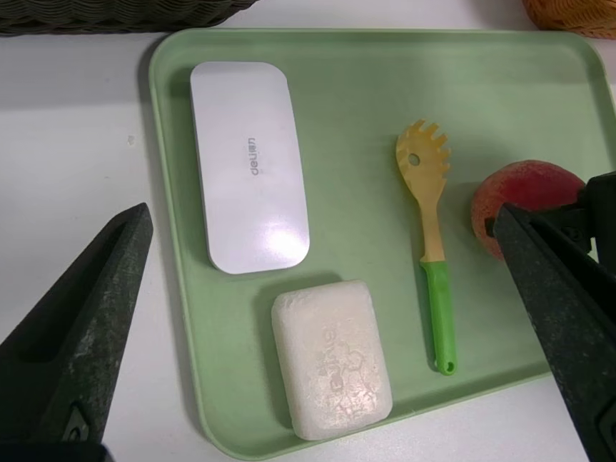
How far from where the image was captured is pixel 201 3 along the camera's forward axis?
25.2 centimetres

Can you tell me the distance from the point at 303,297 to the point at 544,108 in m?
0.276

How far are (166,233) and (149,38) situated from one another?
131 mm

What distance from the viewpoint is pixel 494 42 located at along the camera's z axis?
1.278 feet

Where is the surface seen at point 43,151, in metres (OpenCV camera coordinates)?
(-0.158, -0.047, 0.265)

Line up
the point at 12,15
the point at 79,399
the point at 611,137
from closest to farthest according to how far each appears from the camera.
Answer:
the point at 79,399 → the point at 12,15 → the point at 611,137

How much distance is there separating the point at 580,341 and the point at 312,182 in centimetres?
23.9

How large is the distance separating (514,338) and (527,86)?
0.208 metres

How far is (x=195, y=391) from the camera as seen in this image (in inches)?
10.24

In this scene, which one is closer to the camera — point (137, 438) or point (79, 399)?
point (79, 399)

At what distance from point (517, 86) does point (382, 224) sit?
18.0cm

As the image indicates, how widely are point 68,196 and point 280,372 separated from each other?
167 mm

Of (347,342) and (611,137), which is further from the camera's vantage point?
(611,137)

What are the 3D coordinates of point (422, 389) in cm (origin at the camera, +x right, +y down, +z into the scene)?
(7.7, 10.7, 31.5)

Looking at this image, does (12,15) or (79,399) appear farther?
(12,15)

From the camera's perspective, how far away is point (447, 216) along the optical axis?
34.6cm

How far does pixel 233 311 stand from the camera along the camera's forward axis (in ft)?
0.928

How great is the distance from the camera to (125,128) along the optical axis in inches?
11.12

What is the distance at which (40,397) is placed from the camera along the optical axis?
0.214 ft

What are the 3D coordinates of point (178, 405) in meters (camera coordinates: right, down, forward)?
(-0.076, 0.103, 0.266)

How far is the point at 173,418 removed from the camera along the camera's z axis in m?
0.264

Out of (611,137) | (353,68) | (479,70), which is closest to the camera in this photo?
(353,68)

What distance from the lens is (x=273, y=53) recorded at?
32.5 centimetres
